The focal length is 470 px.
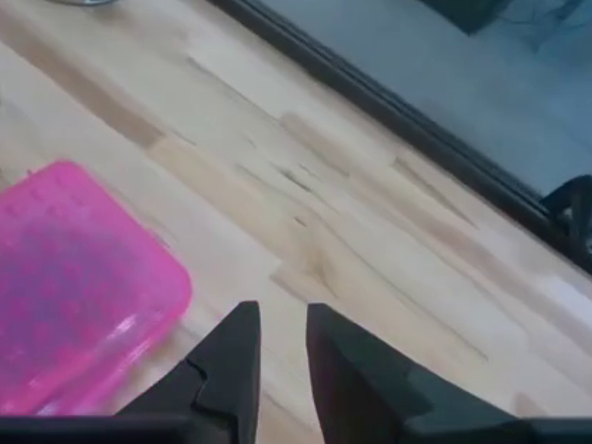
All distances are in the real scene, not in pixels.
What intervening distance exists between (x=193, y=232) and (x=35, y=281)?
0.14 metres

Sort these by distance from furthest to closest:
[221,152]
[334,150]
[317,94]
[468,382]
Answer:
[317,94] > [334,150] > [221,152] > [468,382]

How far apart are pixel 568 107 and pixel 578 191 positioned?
2.33 meters

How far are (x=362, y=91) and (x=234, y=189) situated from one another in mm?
204

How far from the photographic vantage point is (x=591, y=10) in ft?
10.49

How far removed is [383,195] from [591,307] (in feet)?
0.76

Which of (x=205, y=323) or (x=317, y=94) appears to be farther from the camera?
(x=317, y=94)

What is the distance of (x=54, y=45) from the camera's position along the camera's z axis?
1.373 ft

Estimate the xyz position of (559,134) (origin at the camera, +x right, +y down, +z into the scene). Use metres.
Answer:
(1.222, -0.405, 2.365)

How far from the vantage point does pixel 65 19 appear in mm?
443

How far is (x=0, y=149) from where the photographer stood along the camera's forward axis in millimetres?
340

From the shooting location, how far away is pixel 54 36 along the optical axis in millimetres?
424

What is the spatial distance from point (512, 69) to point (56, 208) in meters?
2.71

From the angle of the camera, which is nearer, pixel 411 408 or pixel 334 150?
pixel 411 408

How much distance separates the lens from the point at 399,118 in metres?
0.52

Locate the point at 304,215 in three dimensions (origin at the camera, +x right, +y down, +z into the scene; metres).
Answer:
(0.006, -0.005, 0.417)

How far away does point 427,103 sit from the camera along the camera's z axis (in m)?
2.12

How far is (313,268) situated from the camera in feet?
1.28

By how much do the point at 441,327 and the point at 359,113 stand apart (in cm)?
24.3

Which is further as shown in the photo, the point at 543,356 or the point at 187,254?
the point at 543,356

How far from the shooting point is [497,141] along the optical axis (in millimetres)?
2143

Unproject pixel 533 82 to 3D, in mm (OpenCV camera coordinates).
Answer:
(1192, -702, 2554)

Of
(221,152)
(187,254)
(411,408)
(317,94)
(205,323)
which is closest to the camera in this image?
(411,408)
